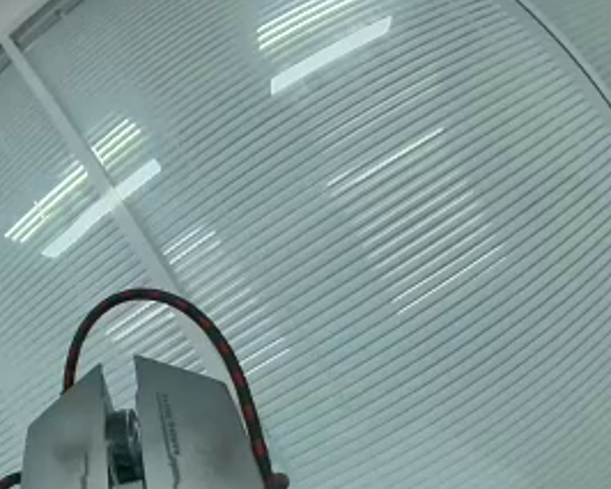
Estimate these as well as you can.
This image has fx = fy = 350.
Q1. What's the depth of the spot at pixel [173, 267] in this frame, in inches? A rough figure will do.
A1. About 28 inches.

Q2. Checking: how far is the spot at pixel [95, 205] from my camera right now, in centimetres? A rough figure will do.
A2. Maybe 73 centimetres.

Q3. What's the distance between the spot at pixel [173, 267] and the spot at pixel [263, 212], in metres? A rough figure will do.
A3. Roughly 0.22 metres in a straight line.

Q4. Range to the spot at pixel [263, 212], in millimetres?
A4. 766 millimetres, roughly.

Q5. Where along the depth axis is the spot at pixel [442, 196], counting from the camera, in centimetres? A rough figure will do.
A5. It's about 82 centimetres away.

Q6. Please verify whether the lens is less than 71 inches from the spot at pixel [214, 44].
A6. yes

